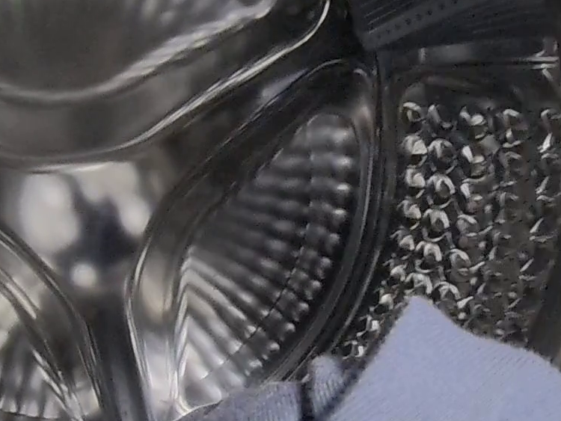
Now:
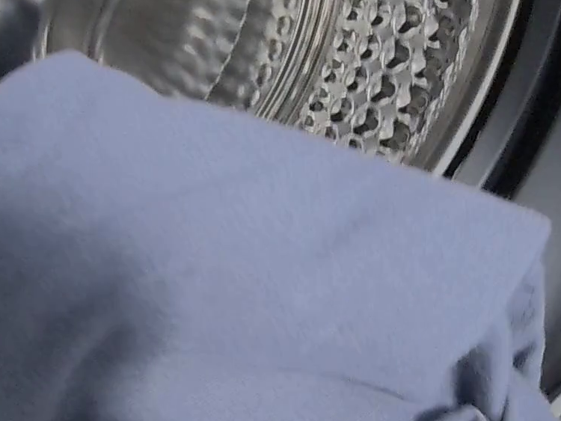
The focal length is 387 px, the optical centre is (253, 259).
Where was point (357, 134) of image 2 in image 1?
hidden
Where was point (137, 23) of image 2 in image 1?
[214, 259]
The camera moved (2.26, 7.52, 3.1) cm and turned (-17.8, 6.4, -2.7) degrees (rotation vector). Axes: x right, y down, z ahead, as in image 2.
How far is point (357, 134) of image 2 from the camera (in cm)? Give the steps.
Match in image 1: hidden, so can't triangulate
Depth: about 27.3 cm
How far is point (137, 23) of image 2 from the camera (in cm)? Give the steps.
Match in image 1: (214, 259)
Lens distortion: too large to triangulate
Depth: about 23.8 cm
